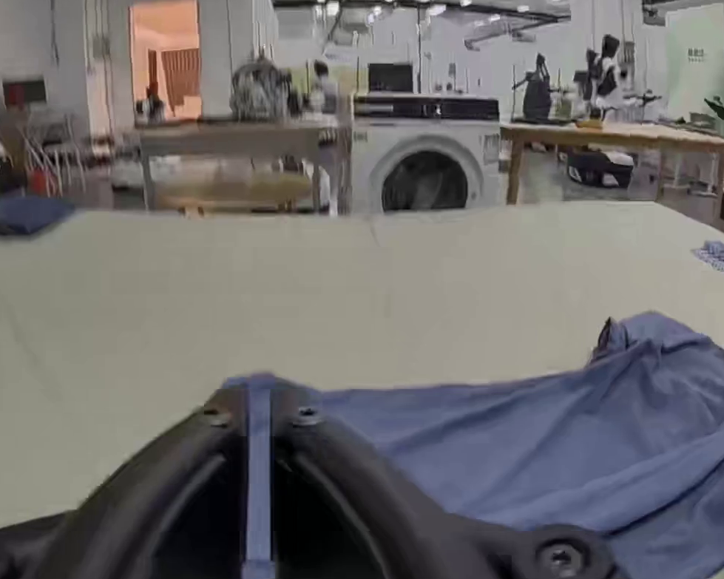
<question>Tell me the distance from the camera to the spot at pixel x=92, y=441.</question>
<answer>0.32 meters</answer>
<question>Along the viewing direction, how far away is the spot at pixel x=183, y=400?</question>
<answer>0.40 meters</answer>
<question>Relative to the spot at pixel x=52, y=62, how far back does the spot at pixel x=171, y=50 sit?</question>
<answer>1.12 meters</answer>
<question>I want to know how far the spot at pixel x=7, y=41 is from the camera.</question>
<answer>3.31 meters</answer>
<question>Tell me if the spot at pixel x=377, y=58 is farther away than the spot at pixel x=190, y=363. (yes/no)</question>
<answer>yes</answer>
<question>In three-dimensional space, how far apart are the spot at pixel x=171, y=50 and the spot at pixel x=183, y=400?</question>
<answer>6.73 meters</answer>
